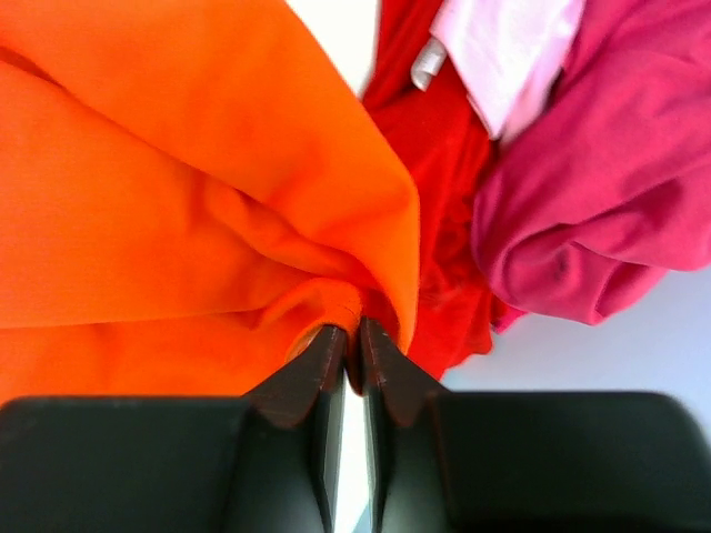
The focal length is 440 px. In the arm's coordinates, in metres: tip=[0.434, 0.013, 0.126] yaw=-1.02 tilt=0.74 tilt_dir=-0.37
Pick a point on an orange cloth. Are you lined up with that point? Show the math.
Orange cloth: at (208, 204)
Going straight down, the gripper lands at: (254, 250)
Error right in the picture ≈ -0.013 m
Error up in the picture ≈ 0.021 m
Picture right, in the arm's axes = (cos(yaw), sin(yaw)) = (cos(-1.02), sin(-1.02)) = (0.523, -0.852)
Picture up, in the arm's axes = (-sin(yaw), cos(yaw)) = (0.852, 0.523)
Move = error right × picture right + error up × picture up = -0.013 × (0.523, -0.852) + 0.021 × (0.852, 0.523) = (0.011, 0.022) m
Target = tip + move = (0.434, 0.013) + (0.011, 0.022) = (0.445, 0.035) m
Length of the move = √(0.011² + 0.022²) = 0.025 m
Lined up (within 0.02 m)? 0.025 ≥ 0.02, so no
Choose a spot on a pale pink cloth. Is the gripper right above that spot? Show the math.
Pale pink cloth: at (507, 47)
Going straight down, the gripper lands at: (254, 250)
Error right in the picture ≈ 0.119 m
Error up in the picture ≈ 0.087 m
Picture right, in the arm's axes = (cos(yaw), sin(yaw)) = (cos(-1.02), sin(-1.02)) = (0.523, -0.852)
Picture up, in the arm's axes = (-sin(yaw), cos(yaw)) = (0.852, 0.523)
Move = error right × picture right + error up × picture up = 0.119 × (0.523, -0.852) + 0.087 × (0.852, 0.523) = (0.136, -0.056) m
Target = tip + move = (0.434, 0.013) + (0.136, -0.056) = (0.570, -0.043) m
Length of the move = √(0.136² + (-0.056)²) = 0.147 m
Lined up (within 0.02 m)? 0.147 ≥ 0.02, so no
